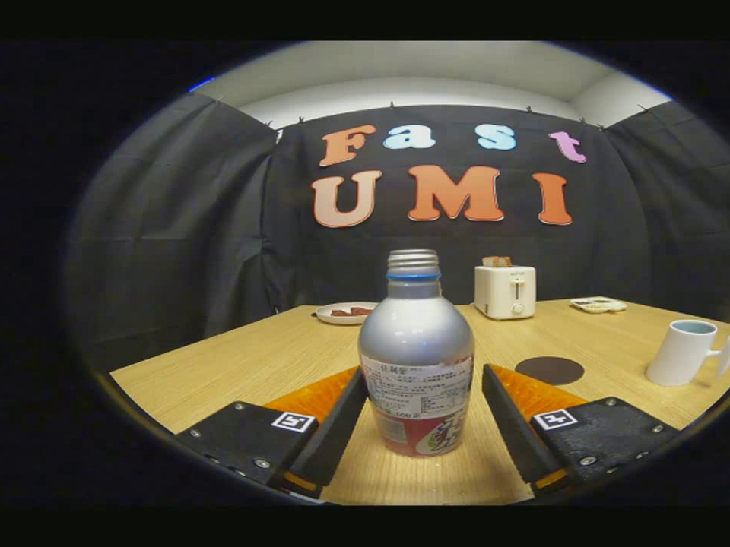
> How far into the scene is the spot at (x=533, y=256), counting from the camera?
That's 78.1 centimetres.
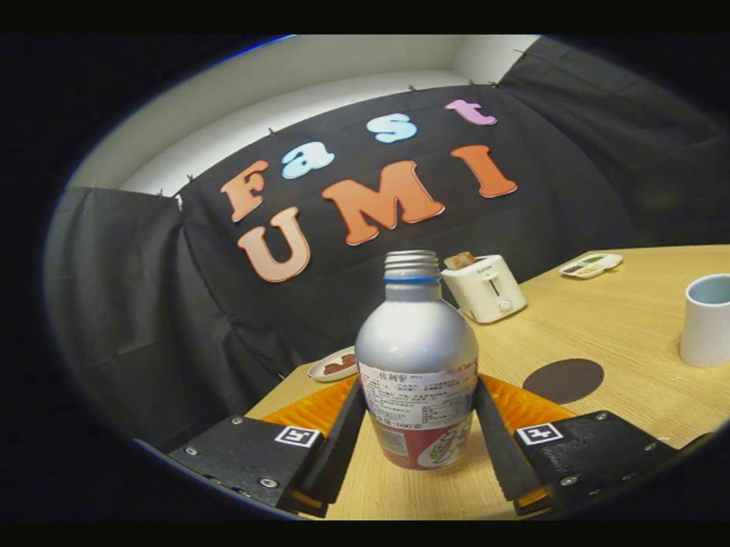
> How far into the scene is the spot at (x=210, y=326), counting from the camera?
That's 90.2 centimetres.
